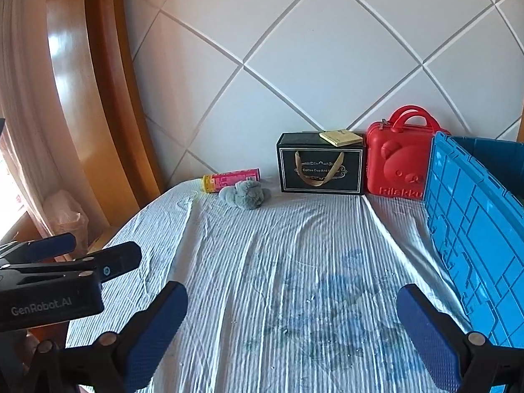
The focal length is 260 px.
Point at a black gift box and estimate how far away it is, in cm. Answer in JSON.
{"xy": [322, 171], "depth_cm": 81.9}
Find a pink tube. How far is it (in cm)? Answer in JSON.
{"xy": [232, 180], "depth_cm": 90.1}
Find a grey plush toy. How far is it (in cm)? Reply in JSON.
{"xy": [247, 195], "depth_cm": 80.6}
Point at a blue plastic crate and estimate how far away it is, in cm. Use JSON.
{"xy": [499, 259], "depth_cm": 29.8}
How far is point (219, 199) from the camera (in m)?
0.90
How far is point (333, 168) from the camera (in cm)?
78.7
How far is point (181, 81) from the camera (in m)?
0.81
